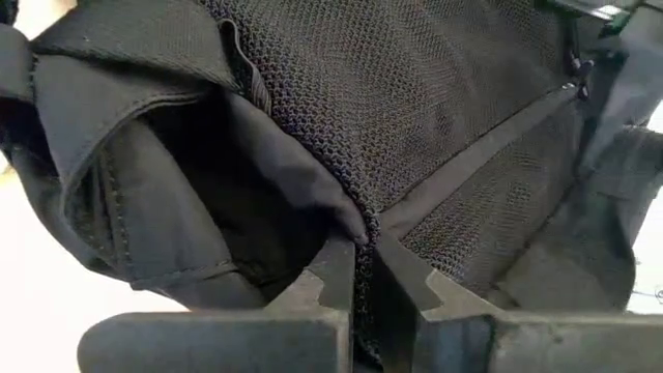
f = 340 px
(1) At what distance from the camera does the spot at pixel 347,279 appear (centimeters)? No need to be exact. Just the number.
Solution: 7
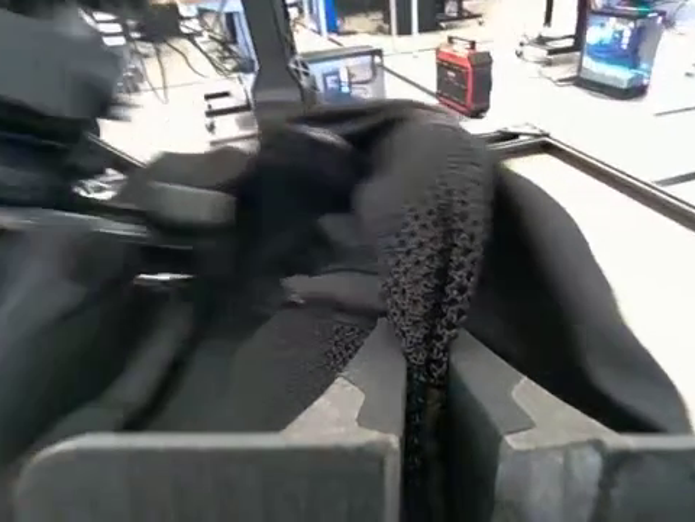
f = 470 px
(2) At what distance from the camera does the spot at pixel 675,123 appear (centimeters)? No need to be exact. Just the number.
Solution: 283
